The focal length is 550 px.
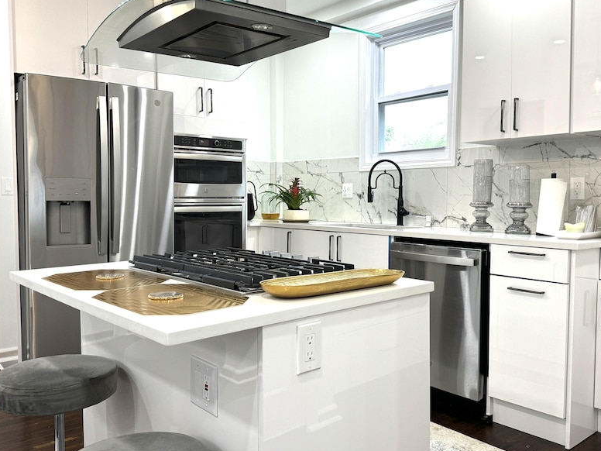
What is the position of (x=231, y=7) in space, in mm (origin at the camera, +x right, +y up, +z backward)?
(-204, 642, -1637)

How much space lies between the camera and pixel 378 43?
14.3ft

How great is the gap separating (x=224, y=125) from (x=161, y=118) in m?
0.61

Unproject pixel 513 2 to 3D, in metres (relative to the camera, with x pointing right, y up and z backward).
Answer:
(1.18, 1.23, -3.03)

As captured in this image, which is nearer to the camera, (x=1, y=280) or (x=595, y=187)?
(x=595, y=187)

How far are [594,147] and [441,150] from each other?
110 cm

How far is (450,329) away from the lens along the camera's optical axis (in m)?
3.05

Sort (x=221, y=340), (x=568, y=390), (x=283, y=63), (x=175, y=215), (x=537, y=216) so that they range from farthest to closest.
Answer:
(x=283, y=63)
(x=175, y=215)
(x=537, y=216)
(x=568, y=390)
(x=221, y=340)

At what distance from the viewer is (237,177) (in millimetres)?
4317

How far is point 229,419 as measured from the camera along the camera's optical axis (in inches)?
55.3

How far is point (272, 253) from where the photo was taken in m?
2.21

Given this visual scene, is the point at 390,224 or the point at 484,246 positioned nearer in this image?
the point at 484,246

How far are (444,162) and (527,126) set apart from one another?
2.80ft

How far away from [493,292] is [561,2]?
153 centimetres

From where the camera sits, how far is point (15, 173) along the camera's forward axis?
3.37 metres

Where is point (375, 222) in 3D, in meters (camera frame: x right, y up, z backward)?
(0.59, 0.02, -4.32)

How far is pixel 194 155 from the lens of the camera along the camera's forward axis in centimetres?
405

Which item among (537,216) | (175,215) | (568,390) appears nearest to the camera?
(568,390)

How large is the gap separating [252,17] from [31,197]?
2205 mm

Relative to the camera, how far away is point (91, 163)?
3483mm

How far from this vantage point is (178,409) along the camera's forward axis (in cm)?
162

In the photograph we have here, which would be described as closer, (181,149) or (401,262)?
(401,262)

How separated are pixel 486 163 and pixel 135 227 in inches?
88.9
